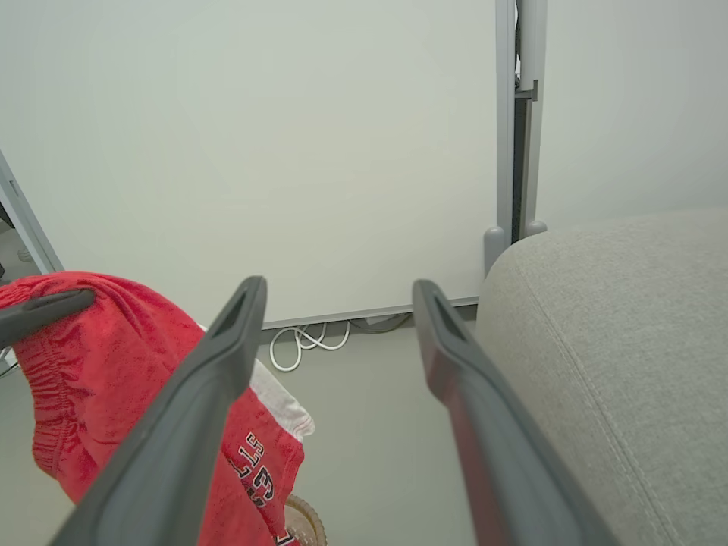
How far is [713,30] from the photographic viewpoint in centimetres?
57.7

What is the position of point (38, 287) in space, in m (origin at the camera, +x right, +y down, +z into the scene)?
(-0.160, 0.007, 0.168)

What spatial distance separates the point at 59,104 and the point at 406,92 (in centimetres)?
63.8

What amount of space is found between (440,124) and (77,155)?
0.699m

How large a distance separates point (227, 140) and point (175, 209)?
188 mm

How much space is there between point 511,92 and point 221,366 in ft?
2.322

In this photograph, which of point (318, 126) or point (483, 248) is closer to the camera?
point (318, 126)

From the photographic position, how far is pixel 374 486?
575mm

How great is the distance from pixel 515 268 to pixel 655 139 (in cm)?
46.9

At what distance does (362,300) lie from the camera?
843mm

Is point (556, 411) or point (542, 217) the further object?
point (542, 217)

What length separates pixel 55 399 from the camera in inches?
6.56

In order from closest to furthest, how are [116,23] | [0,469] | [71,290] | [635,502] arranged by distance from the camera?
[71,290] < [635,502] < [116,23] < [0,469]

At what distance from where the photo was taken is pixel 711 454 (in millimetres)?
204

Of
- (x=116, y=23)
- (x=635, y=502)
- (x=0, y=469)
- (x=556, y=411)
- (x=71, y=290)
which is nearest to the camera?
(x=71, y=290)

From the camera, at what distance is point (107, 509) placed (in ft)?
0.158

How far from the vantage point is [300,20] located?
1.910ft

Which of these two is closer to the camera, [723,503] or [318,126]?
[723,503]

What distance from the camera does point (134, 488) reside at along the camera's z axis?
51mm

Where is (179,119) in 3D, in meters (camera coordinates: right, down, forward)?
(-0.340, -0.282, 0.652)

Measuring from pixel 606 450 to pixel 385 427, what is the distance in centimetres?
47.2

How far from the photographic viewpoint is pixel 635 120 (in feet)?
2.140

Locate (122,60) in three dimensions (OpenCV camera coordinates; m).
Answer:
(-0.422, -0.372, 0.604)
